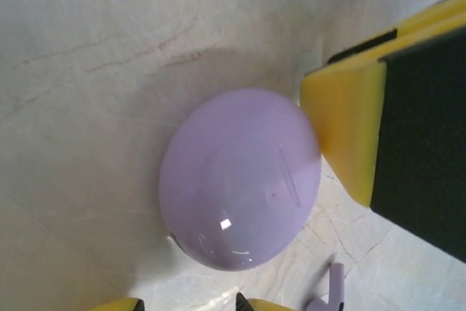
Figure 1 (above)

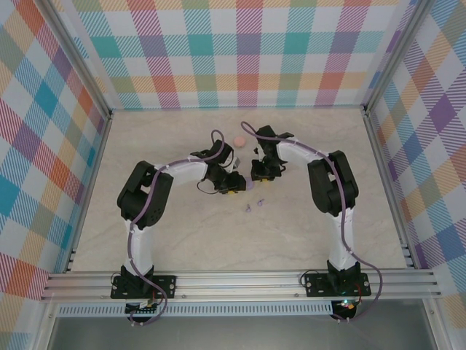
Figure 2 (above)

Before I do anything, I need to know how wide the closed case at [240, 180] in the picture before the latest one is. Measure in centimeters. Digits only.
4.1
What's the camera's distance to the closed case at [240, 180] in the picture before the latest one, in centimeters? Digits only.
7.8
